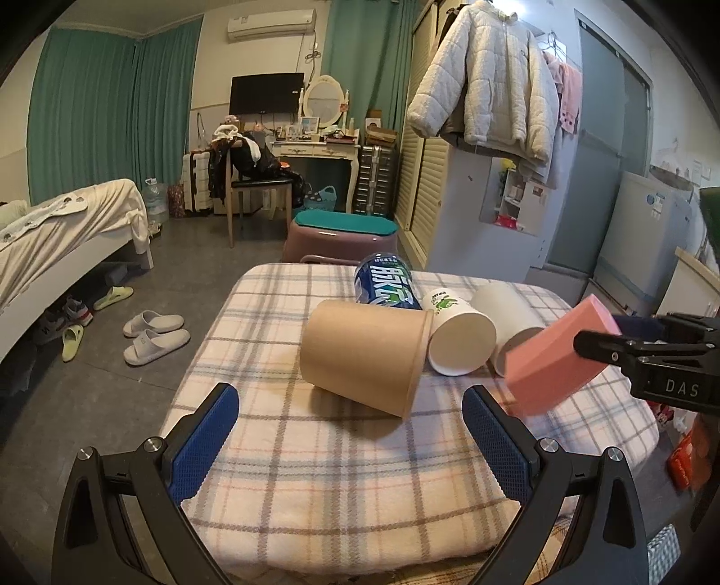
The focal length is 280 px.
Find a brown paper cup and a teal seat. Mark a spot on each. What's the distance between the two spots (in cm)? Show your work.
Brown paper cup: pixel (361, 352), depth ≈ 18.2 cm
Teal seat: pixel (311, 218), depth ≈ 80.4 cm
Gap across the image ≈ 32.6 cm
Depth gap = 80.4 − 18.2 = 62.2 cm
Distance = √(gap across the image² + depth gap²) = √(32.6² + 62.2²) = 70.2 cm
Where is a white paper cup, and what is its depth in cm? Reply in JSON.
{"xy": [461, 334], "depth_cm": 23.9}
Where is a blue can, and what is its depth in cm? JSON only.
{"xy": [383, 279], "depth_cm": 27.6}
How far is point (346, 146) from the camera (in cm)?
197.7
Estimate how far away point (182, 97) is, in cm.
194.9
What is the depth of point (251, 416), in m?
0.20
